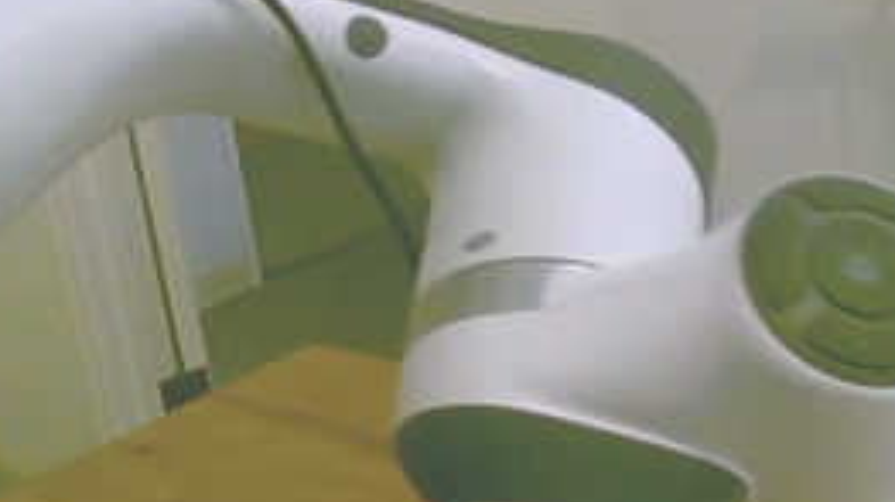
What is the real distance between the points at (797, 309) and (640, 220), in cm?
7.8
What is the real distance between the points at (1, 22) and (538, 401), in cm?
17.8
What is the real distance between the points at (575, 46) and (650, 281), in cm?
10.7
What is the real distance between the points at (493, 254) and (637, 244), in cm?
4.5
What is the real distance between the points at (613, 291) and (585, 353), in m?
0.020
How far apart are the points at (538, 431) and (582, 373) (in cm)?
2.1
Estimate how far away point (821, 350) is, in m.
0.351
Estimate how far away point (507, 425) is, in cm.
38.1
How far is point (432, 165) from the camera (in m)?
0.474
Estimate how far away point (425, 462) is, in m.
0.401
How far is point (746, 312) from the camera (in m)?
0.359
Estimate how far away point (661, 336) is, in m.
0.372
